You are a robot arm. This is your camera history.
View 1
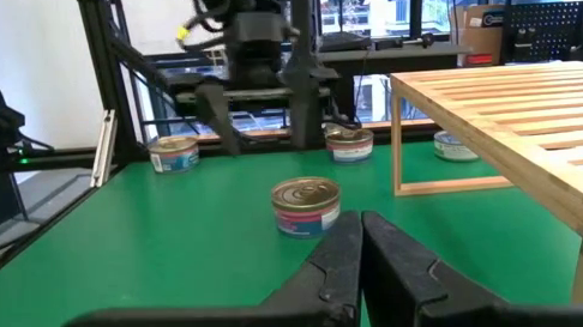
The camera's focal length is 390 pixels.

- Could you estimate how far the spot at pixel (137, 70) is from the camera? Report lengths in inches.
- 30.3 inches.
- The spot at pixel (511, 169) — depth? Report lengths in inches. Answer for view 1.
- 8.1 inches.
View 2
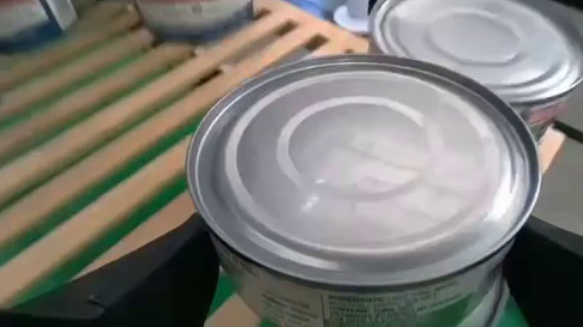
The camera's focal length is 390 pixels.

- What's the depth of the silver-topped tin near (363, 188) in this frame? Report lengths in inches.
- 3.3 inches.
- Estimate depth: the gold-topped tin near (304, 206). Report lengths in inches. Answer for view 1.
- 17.6 inches.
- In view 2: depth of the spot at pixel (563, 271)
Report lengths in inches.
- 3.0 inches.
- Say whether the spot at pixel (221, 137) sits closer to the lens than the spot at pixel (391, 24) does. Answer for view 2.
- Yes.
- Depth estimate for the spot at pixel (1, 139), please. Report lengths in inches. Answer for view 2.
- 9.0 inches.
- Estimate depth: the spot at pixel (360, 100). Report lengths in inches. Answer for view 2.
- 4.1 inches.
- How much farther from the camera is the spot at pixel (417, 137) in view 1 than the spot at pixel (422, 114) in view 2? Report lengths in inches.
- 27.0 inches.
